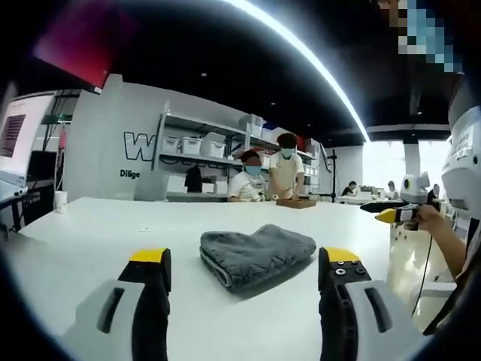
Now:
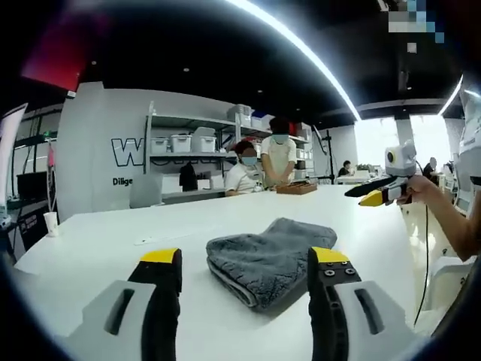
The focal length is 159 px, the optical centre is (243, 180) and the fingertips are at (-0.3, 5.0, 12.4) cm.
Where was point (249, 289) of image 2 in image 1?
[227, 271]
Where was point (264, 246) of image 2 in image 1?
[249, 243]
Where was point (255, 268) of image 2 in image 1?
[236, 257]
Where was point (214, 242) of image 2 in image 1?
[208, 234]
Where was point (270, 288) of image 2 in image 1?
[244, 272]
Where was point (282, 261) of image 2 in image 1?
[259, 255]
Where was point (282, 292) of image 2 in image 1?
[255, 279]
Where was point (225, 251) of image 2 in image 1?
[216, 242]
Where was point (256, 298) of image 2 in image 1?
[232, 279]
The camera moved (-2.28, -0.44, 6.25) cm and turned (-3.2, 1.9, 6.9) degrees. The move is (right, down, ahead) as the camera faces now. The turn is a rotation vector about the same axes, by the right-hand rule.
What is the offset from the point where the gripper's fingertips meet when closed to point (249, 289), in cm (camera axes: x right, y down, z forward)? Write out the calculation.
Match in image 1: (227, 271)
Lens distortion: too large to triangulate
Estimated depth ≈ 16.8 cm
Right of the camera ≈ 0.8 cm
Down from the camera ≈ 14.0 cm
Offset = (right, down, depth) − fingertips = (0.8, 14.0, 16.8) − (-0.3, 5.0, 12.4) = (1.1, 9.0, 4.4) cm
Between the fingers? no
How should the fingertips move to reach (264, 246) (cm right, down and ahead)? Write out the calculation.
Match in image 1: (249, 243)
Lens distortion: too large to triangulate
Estimated depth ≈ 29.3 cm
Right of the camera ≈ 4.3 cm
Down from the camera ≈ 13.0 cm
Offset = (right, down, depth) − fingertips = (4.3, 13.0, 29.3) − (-0.3, 5.0, 12.4) = (4.6, 8.0, 16.9) cm
Between the fingers? no
